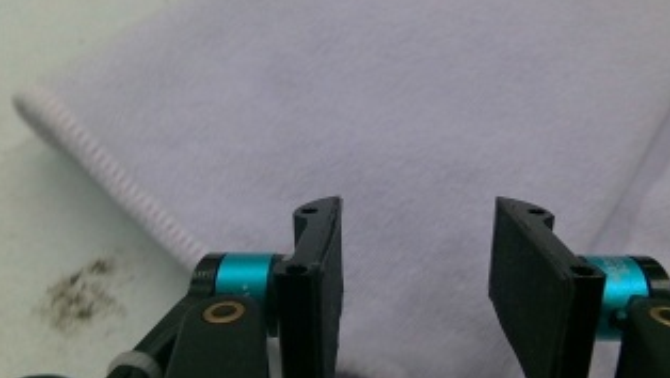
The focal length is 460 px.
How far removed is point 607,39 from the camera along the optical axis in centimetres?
19.8

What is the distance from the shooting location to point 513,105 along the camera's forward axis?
174mm

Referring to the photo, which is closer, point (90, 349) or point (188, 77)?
point (90, 349)

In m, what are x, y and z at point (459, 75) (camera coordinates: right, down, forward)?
(0.050, -0.044, 0.182)

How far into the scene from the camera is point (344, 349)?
10.1 centimetres

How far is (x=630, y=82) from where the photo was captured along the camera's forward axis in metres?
0.18

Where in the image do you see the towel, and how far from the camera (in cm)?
(455, 86), 17.8 cm

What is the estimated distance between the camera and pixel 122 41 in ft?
0.58

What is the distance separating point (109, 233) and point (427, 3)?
155 millimetres

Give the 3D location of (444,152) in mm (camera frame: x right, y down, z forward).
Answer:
(39, -13, 160)

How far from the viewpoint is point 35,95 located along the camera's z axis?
0.15 metres

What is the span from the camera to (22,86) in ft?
0.58

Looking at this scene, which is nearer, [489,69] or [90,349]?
[90,349]

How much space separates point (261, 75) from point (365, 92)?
0.129ft

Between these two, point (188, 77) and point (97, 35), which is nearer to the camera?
point (188, 77)

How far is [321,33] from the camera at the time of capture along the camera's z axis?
19.0cm

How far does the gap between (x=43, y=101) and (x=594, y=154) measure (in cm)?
18.4

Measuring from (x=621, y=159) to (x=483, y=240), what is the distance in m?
0.07
